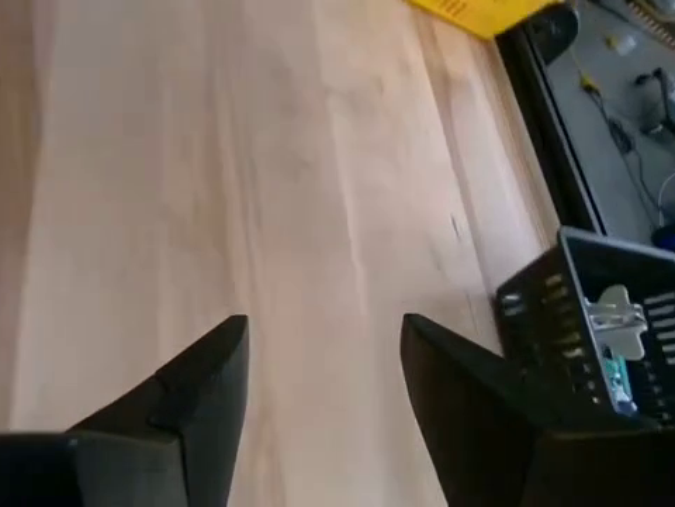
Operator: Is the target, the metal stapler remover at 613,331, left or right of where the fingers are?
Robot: Right
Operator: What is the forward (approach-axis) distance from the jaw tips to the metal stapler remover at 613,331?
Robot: Around 10.0 centimeters
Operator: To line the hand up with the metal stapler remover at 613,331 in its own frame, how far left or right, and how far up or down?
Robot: Right: 14.8 centimeters, down: 5.8 centimeters
